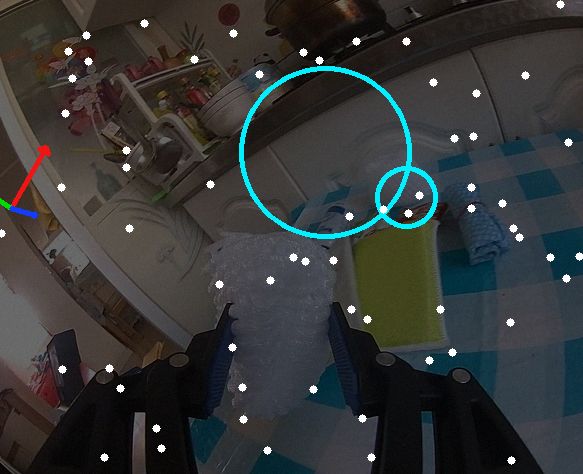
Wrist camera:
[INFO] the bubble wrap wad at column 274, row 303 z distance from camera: 11 centimeters
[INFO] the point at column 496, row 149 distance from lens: 29 centimeters
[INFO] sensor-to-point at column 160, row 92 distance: 58 centimeters
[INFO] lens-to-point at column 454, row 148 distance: 34 centimeters
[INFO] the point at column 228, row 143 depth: 50 centimeters
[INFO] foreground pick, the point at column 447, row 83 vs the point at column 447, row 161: the point at column 447, row 83
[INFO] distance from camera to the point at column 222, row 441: 19 centimeters
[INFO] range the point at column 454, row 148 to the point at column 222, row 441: 51 centimeters
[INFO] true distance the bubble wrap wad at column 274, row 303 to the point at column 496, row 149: 40 centimeters
